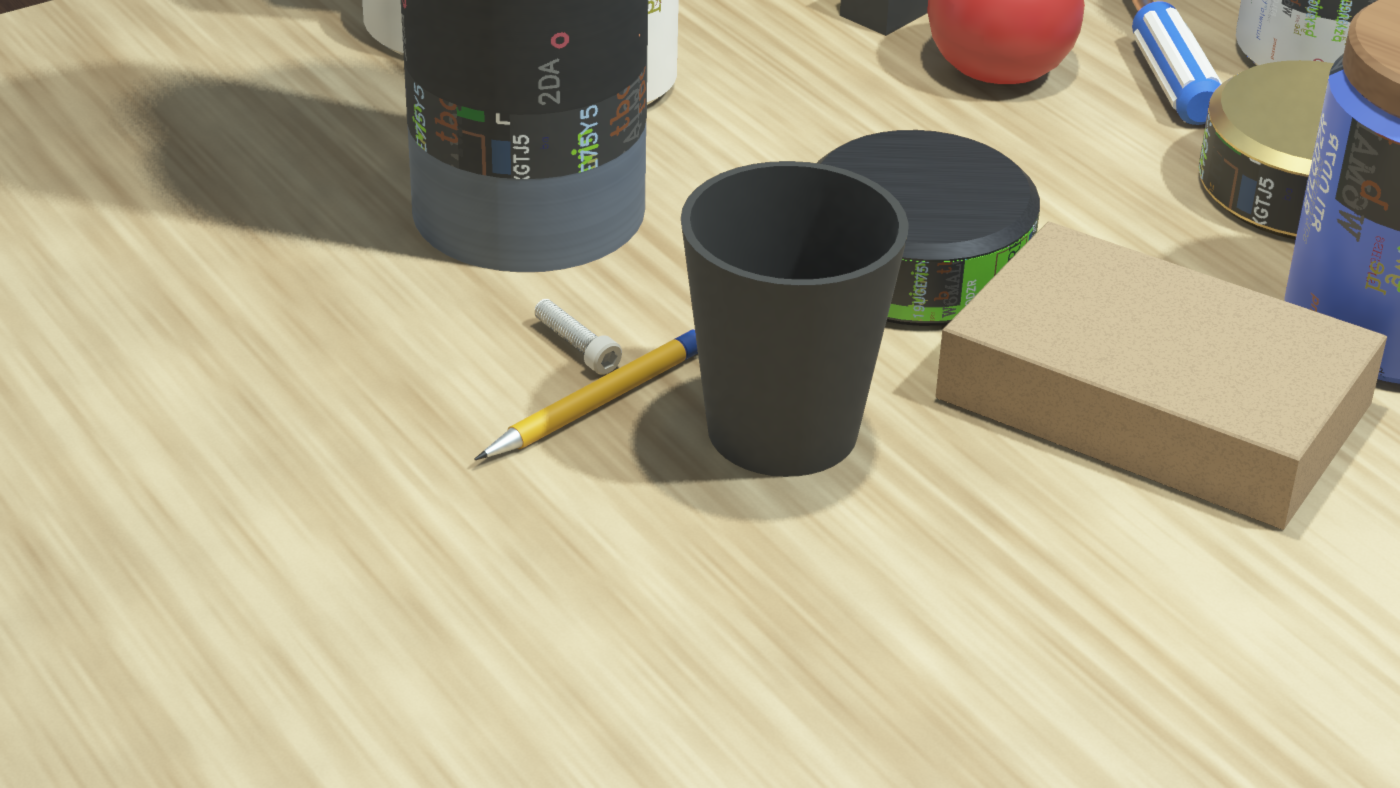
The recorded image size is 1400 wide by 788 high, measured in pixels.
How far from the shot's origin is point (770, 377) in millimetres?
779

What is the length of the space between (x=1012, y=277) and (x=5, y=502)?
344mm

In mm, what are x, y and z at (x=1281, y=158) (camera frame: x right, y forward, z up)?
(215, 914, 87)

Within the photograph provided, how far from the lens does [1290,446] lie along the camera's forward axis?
78.1cm

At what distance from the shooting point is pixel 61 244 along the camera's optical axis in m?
0.908

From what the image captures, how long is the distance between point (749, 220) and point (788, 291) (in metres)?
0.065

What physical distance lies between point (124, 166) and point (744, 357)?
30.3 cm

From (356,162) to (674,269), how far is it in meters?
0.142

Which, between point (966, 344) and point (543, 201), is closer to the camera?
point (966, 344)

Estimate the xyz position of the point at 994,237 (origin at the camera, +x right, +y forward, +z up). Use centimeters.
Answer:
(10.3, 86.5, 5.5)

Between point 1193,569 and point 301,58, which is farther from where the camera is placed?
point 301,58

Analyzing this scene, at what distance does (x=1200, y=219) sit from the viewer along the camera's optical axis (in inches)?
37.05

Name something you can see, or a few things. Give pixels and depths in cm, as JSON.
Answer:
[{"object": "box", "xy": [1161, 371], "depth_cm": 81.1}, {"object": "bolt", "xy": [580, 337], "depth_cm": 85.4}]

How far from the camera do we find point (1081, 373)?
2.654 feet

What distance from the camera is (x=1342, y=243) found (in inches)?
32.99

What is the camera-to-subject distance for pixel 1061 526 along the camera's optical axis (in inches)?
31.21

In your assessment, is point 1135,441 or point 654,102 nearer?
point 1135,441

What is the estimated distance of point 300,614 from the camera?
0.751 meters
